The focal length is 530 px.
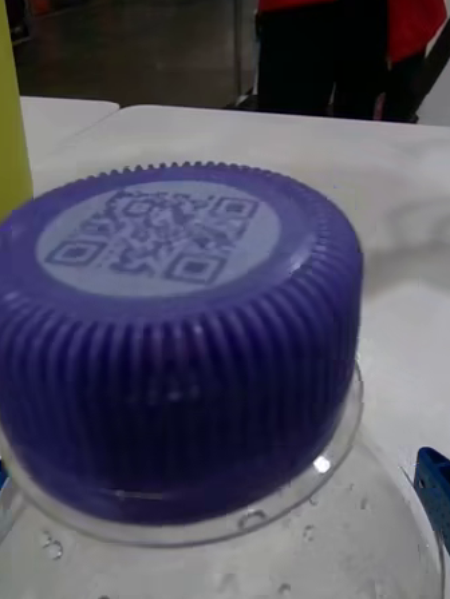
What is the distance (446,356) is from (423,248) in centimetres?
13.6

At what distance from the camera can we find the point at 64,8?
18.239ft

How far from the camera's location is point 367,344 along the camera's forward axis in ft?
1.113

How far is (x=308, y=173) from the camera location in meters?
0.571

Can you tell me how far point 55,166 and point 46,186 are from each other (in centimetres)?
5.6

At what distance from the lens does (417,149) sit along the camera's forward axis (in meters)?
0.617

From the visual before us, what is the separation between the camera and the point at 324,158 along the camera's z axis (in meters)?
0.606

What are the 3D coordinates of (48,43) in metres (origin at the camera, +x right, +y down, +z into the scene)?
(-1.449, -2.109, 4.382)

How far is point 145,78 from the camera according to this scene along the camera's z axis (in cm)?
343.3

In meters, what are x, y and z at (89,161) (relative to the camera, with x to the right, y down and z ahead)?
(-0.160, -0.163, 0.625)

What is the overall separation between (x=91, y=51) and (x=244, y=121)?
3898 millimetres

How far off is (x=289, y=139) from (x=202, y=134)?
0.114 metres

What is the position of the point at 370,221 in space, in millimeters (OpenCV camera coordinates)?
(131, -70, 476)

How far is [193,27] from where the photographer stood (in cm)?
453.8

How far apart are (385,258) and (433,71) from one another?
0.888 meters

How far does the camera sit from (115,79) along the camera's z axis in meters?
3.444

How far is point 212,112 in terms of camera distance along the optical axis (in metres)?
0.765
